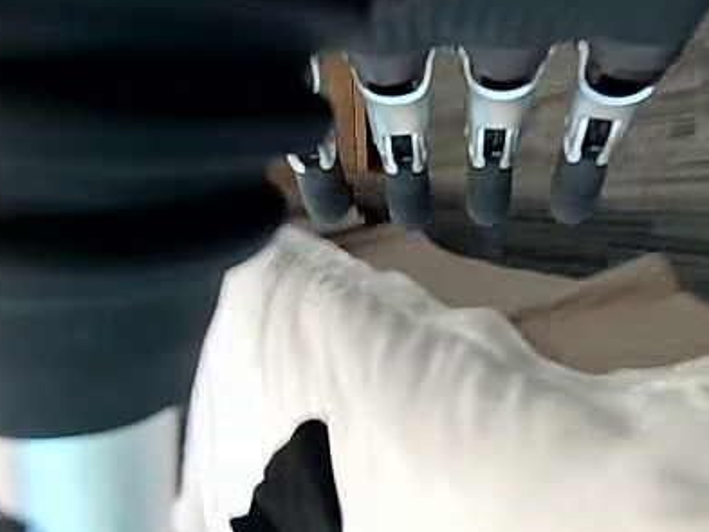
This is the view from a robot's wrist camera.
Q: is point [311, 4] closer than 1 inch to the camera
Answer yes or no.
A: No
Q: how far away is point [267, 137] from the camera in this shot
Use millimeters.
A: Maybe 73 millimeters.
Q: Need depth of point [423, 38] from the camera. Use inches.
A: 3.3 inches from the camera.
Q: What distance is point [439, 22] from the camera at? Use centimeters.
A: Roughly 8.1 centimeters from the viewpoint.
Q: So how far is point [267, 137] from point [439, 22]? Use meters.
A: 0.030 meters
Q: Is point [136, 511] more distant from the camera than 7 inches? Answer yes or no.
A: No
